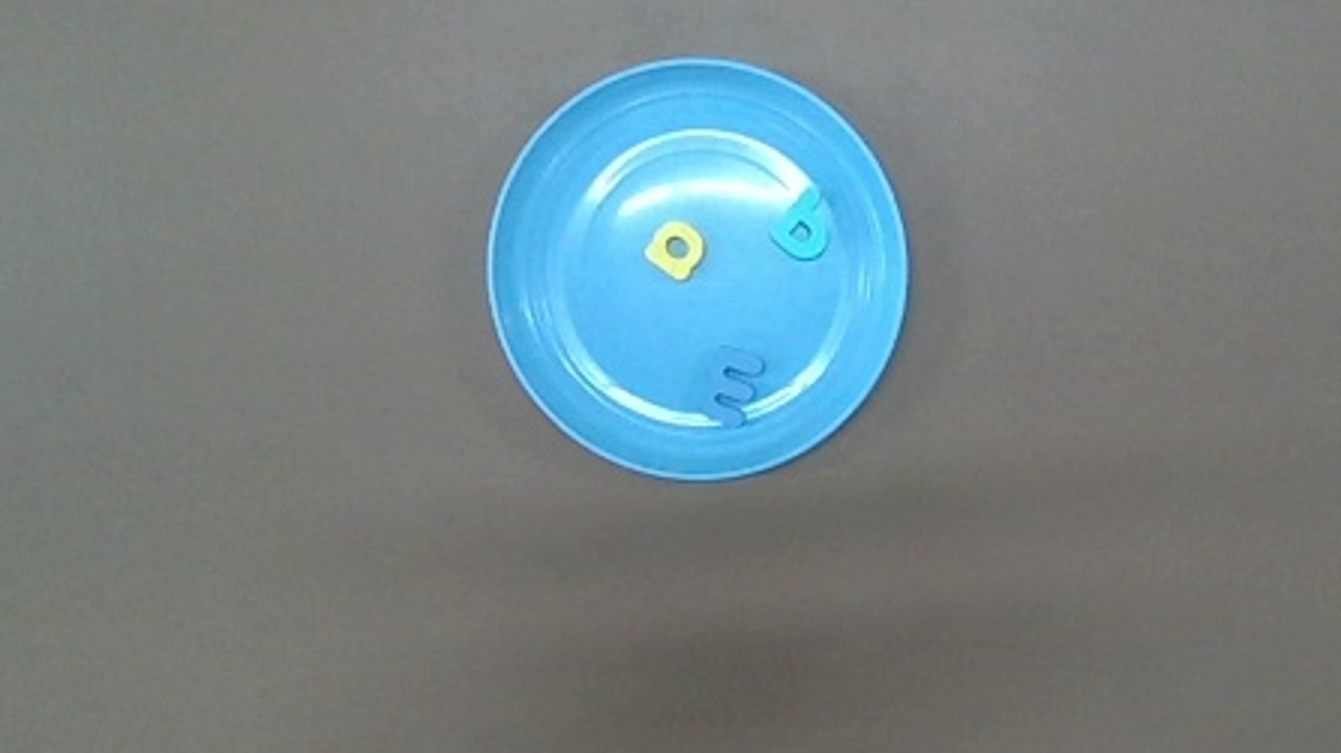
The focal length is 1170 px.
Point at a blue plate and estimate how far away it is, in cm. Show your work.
Position in the image: (571, 364)
Edge pixels: (487, 271), (907, 271)
Span in the image = 907 − 487 = 420 px
Physical span ≈ 19.7 cm
Depth = focal length × physical span ÷ span in the image = 1170 × 19.7 ÷ 420 = 54.9 cm
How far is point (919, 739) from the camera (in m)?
0.600
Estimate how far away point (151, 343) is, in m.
0.573
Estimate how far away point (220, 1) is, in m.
0.554
